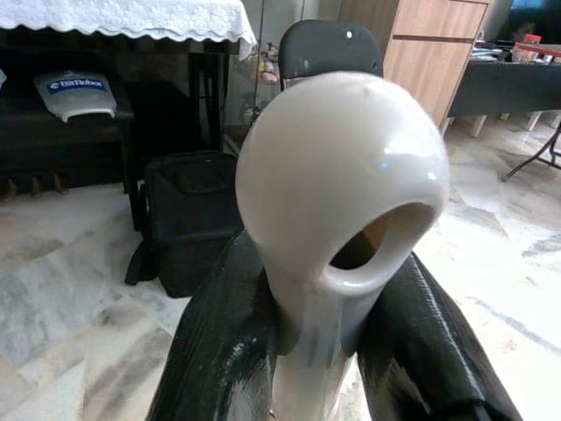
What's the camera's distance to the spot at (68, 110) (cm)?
90.9 cm

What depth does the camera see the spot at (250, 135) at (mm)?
64 mm

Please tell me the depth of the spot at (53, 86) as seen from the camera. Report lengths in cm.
95.0 cm

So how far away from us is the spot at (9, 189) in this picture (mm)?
1242 mm

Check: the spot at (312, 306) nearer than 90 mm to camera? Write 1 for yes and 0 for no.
1

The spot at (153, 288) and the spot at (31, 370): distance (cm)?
33.5 cm

